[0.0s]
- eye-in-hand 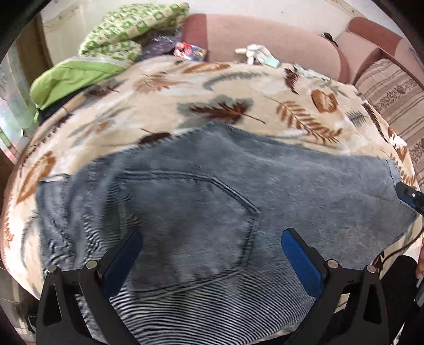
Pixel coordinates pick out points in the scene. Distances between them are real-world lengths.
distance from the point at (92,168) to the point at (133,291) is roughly 12.9 centimetres
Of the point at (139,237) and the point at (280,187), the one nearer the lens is the point at (139,237).
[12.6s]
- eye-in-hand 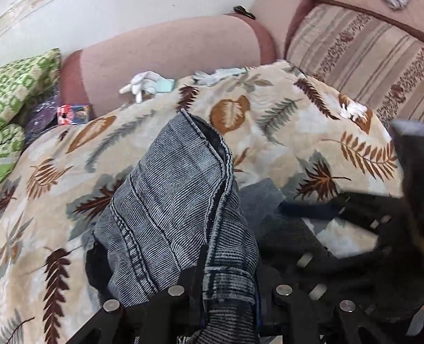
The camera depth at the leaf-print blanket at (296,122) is 43.4 centimetres.
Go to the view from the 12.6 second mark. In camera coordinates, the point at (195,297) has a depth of 7.3 centimetres.
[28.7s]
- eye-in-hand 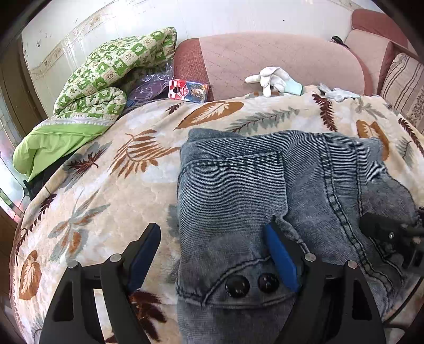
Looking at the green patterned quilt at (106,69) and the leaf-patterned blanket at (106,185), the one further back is the green patterned quilt.
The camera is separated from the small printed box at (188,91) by 39.5 centimetres.
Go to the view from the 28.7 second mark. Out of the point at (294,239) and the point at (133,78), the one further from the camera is the point at (133,78).
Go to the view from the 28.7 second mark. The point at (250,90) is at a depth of 39.3 centimetres.
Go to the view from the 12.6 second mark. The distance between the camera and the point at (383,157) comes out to 33.2 centimetres.
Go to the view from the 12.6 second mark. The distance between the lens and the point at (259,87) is 56.5 centimetres.
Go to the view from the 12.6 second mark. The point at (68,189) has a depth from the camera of 34.6 centimetres.
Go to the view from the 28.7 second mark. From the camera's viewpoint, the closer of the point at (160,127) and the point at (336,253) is the point at (336,253).
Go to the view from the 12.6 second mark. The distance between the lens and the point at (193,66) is 63.0 centimetres.
